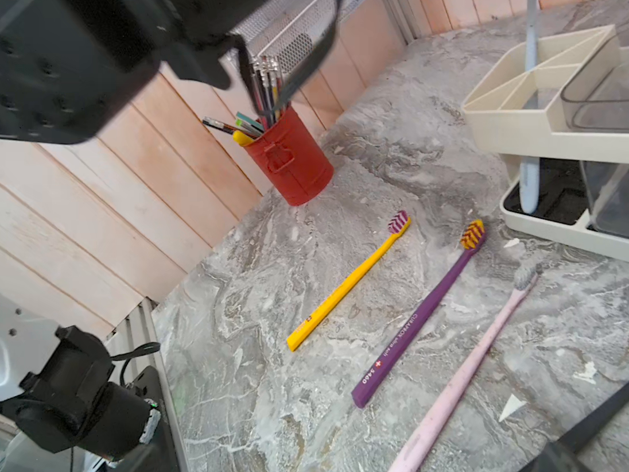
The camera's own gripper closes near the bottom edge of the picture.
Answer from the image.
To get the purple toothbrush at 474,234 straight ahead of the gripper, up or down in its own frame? Down.
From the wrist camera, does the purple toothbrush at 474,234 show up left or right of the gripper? Right.
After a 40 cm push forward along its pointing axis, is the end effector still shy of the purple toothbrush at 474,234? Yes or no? No.
